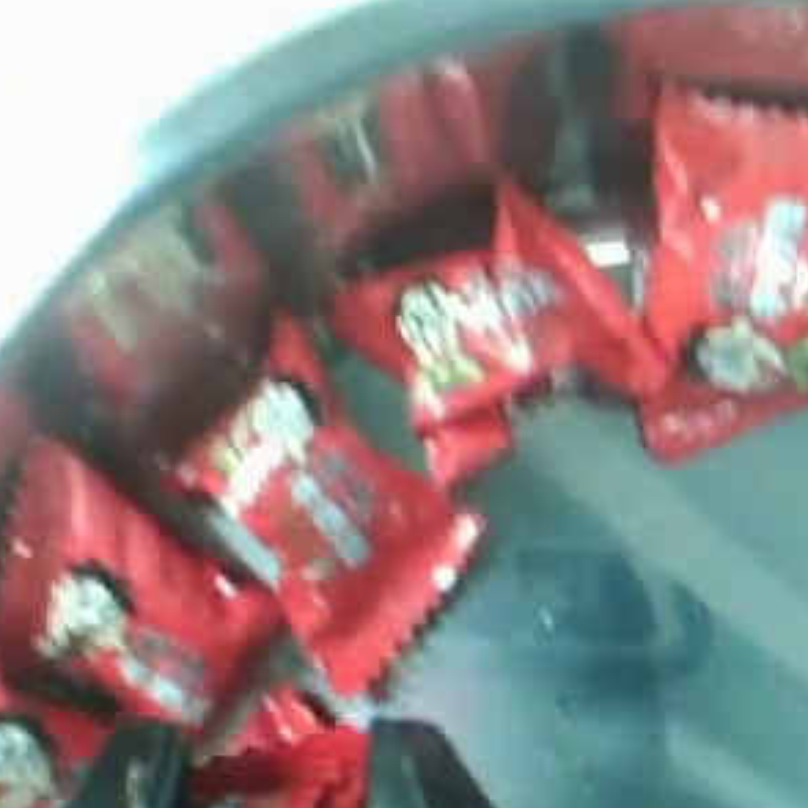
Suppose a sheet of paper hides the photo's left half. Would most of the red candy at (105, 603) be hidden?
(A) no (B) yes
B
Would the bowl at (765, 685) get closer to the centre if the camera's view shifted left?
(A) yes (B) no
B
